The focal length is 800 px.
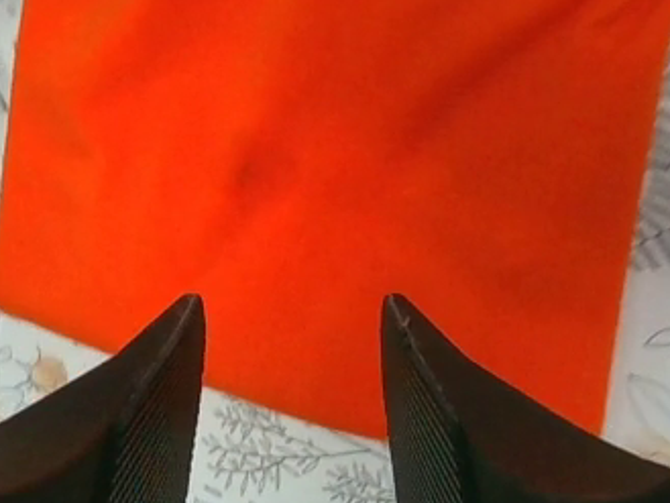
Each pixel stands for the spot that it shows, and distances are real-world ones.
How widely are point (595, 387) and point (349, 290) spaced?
0.08m

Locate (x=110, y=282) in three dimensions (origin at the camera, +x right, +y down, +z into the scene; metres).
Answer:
(-0.077, 0.010, 0.273)

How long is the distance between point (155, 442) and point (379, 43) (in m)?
0.18

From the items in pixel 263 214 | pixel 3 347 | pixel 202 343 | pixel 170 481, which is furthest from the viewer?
pixel 3 347

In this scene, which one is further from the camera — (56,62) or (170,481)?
(56,62)

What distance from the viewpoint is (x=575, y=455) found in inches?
3.09

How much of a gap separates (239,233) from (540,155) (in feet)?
0.33

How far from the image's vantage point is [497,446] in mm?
81

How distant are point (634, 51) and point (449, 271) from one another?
0.08 m

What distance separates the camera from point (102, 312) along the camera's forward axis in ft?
0.91

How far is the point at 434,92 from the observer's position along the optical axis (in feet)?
0.80

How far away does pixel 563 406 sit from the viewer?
0.24m

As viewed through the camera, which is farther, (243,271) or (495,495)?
(243,271)

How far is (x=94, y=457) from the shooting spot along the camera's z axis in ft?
0.25

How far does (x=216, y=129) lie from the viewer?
0.27 m

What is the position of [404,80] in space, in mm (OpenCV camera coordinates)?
(21, -53, 247)

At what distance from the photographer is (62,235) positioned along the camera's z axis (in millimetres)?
277

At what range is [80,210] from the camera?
0.28m

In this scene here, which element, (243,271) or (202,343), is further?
(243,271)

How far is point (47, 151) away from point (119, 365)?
0.19 m

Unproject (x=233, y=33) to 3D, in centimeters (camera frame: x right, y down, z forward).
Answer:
(-3.4, -7.2, 26.1)

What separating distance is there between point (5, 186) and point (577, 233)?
20.0cm

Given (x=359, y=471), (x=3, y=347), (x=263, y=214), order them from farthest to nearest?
(x=3, y=347), (x=359, y=471), (x=263, y=214)
